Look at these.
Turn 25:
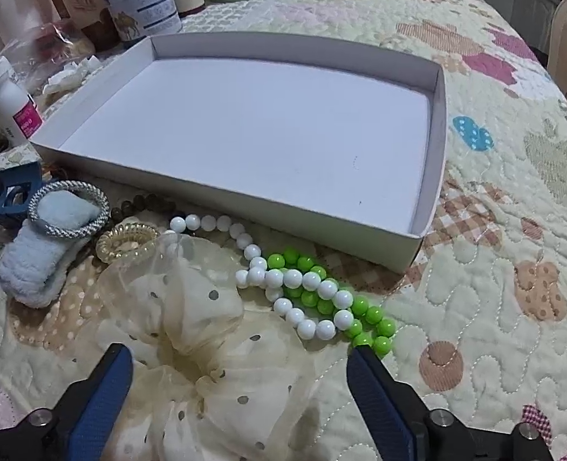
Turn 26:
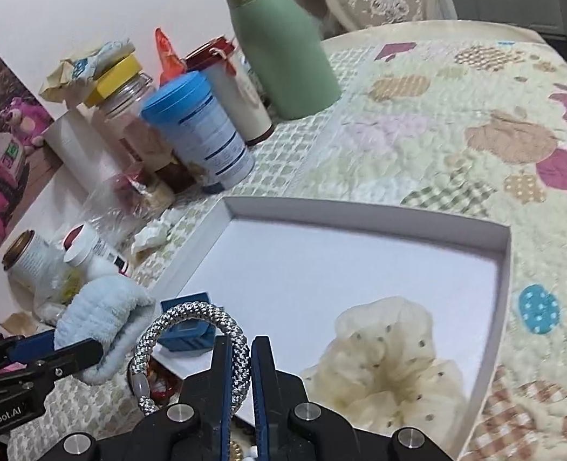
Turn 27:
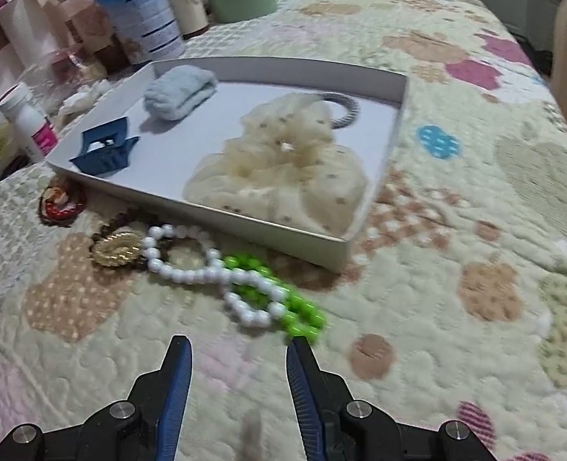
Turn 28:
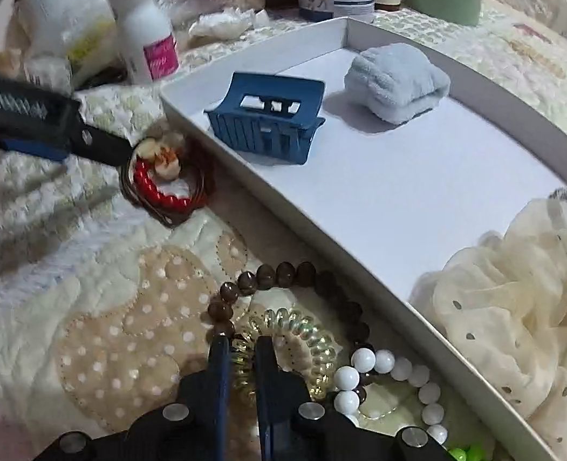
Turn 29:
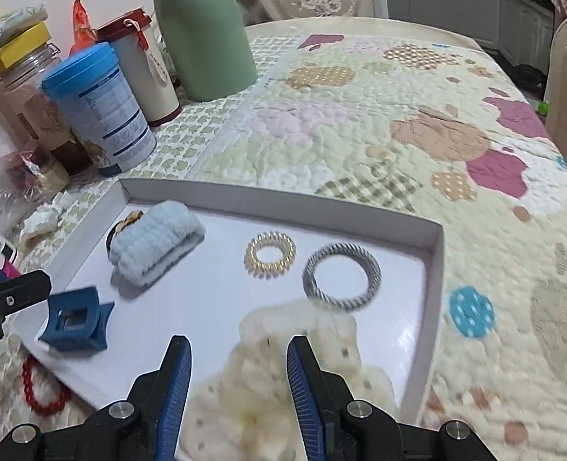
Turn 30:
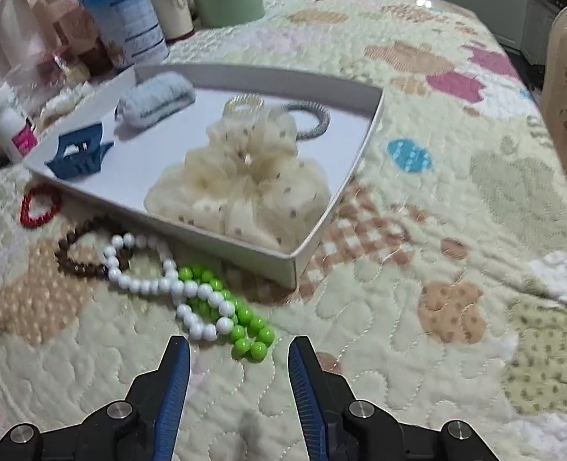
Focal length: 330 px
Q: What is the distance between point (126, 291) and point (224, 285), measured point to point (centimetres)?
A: Approximately 7.3 cm.
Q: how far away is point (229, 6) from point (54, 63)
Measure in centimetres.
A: Approximately 33.0 cm.
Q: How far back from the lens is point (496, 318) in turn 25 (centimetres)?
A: Approximately 15.9 cm.
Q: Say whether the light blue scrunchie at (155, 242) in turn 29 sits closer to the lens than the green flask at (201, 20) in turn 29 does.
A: Yep.
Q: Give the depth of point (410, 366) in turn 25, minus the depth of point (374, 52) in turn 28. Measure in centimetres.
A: -5.5 cm.
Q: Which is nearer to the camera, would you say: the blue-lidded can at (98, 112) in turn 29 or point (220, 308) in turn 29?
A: Point (220, 308) in turn 29.
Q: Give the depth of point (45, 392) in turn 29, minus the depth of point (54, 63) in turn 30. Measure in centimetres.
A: -19.4 cm.
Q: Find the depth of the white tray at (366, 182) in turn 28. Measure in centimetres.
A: Approximately 18.9 cm.
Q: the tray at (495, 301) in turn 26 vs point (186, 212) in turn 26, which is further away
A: Point (186, 212) in turn 26.
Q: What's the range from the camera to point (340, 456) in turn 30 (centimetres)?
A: Approximately 6.3 cm.
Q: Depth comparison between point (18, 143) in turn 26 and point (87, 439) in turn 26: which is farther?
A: Point (18, 143) in turn 26.
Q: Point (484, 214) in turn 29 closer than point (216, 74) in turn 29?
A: Yep.
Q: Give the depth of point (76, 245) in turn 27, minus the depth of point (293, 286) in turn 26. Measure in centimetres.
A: -6.4 cm.
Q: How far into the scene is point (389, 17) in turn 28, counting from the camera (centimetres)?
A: Approximately 37.7 cm.
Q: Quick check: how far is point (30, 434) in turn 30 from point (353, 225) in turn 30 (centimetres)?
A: Approximately 21.7 cm.
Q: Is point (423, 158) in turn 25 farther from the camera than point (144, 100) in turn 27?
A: Nope.
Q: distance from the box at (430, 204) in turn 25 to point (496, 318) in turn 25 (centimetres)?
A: Approximately 7.6 cm.
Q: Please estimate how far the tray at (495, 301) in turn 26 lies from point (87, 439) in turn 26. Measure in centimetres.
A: Approximately 27.6 cm.
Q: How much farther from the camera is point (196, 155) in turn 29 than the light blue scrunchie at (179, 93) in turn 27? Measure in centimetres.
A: 8.7 cm.
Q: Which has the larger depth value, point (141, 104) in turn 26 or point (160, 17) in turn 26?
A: Point (160, 17) in turn 26.
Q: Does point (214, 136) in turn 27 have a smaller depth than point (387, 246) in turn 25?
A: Nope.
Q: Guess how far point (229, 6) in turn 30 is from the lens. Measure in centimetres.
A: Approximately 51.8 cm.
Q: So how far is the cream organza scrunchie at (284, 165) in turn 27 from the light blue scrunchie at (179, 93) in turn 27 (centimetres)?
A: Approximately 17.4 cm.
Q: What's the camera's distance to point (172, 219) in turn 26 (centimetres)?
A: Approximately 48.7 cm.
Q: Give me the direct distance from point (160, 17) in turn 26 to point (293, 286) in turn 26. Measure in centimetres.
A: Approximately 75.4 cm.
